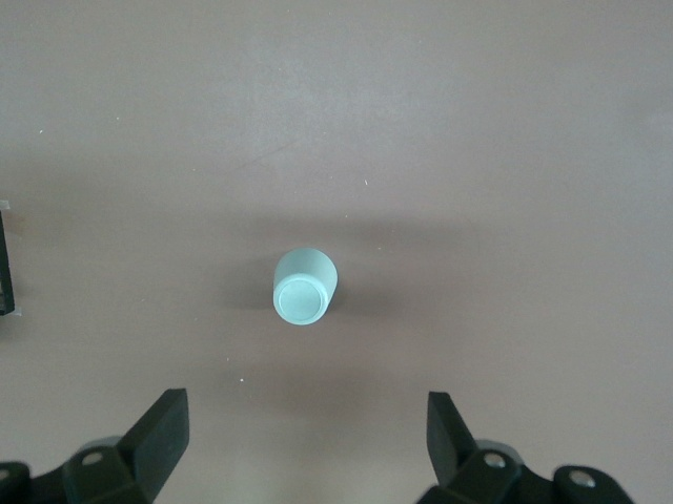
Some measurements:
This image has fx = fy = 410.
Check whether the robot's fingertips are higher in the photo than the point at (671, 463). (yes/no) Yes.
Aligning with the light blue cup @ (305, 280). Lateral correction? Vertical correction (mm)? 21 to the left, 3 up
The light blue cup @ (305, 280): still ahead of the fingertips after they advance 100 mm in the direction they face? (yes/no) Yes.
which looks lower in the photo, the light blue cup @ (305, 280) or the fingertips The fingertips.
